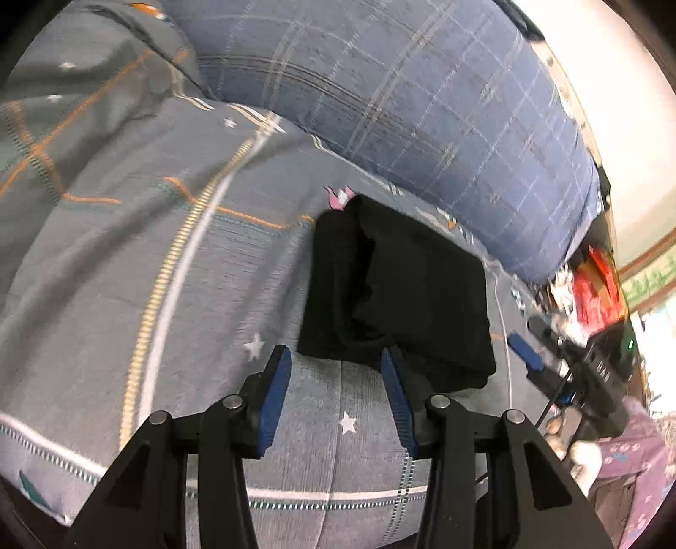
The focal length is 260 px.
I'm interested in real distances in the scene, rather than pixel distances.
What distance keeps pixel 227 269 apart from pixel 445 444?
0.559ft

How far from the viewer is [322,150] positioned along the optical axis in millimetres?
342

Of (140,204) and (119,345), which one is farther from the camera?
(140,204)

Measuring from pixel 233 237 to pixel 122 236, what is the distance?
0.089 meters

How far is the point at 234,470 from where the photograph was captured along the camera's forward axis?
0.049m

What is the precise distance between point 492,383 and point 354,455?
240 millimetres

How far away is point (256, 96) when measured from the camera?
29.3 cm

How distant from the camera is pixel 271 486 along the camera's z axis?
0.122m

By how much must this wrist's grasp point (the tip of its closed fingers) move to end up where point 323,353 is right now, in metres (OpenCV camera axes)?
(-0.008, 0.014, 0.047)

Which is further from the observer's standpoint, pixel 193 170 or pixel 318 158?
pixel 318 158

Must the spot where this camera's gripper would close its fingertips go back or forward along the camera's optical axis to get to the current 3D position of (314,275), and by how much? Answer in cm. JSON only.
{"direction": "forward", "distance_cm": 7.2}

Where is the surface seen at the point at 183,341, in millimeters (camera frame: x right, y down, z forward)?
(-94, 36, 139)

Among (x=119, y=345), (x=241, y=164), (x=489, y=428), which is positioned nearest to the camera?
(x=489, y=428)

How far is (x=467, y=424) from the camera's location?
0.063 metres

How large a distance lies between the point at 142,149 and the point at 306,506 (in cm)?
33.2

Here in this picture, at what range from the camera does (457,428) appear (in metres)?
0.062

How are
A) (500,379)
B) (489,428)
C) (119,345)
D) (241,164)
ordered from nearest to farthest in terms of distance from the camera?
(489,428) < (119,345) < (241,164) < (500,379)

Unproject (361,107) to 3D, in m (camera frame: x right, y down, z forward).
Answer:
(0.038, -0.262, 0.323)

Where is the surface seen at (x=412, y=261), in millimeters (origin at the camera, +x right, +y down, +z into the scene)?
(62, -17, 203)

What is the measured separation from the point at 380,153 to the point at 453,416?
40.8 centimetres

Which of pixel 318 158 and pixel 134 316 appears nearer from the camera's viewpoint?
pixel 134 316

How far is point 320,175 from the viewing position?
29.3 centimetres

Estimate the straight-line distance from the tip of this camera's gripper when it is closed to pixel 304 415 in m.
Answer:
0.064

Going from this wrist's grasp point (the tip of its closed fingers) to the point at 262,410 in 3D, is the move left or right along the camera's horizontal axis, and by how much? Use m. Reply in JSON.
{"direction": "left", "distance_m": 0.023}

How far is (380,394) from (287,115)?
378 mm

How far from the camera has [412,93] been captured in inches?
12.15

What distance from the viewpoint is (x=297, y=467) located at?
13.7 cm
